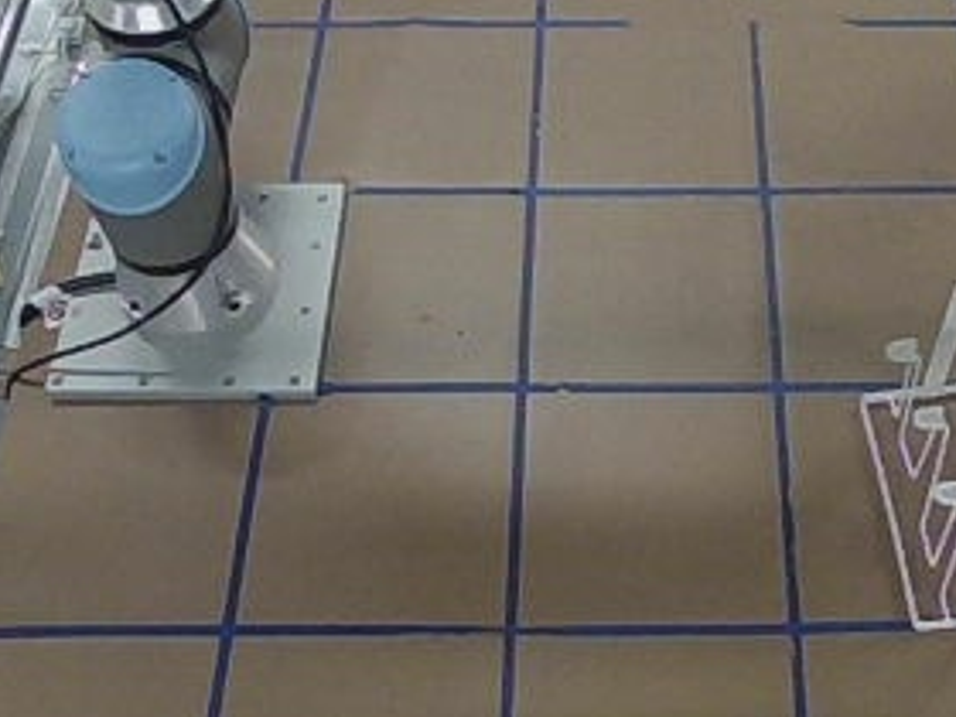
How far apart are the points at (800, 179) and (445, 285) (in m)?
0.381
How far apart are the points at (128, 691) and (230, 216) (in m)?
0.421
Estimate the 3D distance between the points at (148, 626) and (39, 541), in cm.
13.7
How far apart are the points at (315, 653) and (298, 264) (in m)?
0.399
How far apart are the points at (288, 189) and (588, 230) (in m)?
0.310
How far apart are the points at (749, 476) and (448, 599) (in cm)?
28.6
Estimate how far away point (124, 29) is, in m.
1.064
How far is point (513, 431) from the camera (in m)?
1.155
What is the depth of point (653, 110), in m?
1.350
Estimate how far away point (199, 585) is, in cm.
108.6
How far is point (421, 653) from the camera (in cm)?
105.1
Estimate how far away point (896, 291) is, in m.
1.227
